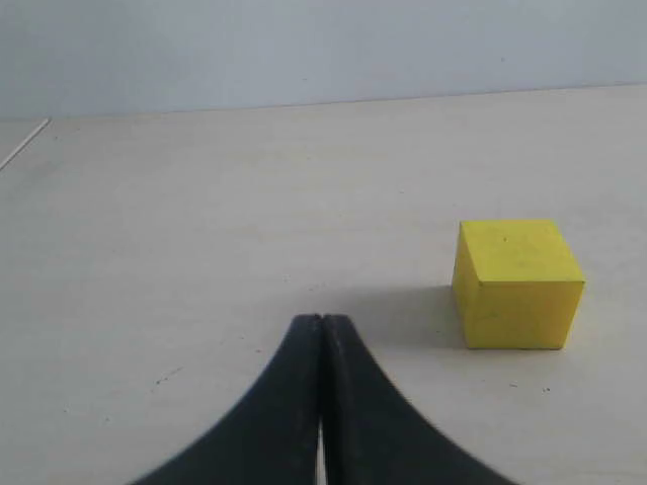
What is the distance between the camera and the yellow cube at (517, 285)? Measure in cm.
approx. 28.8 cm
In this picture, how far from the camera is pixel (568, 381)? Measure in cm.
approx. 30.2 cm
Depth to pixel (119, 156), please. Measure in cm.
approx. 57.8 cm
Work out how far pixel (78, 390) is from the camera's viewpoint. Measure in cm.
approx. 32.3 cm
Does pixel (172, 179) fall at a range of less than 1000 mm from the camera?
yes
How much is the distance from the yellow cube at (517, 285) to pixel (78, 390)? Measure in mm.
approx. 278 mm
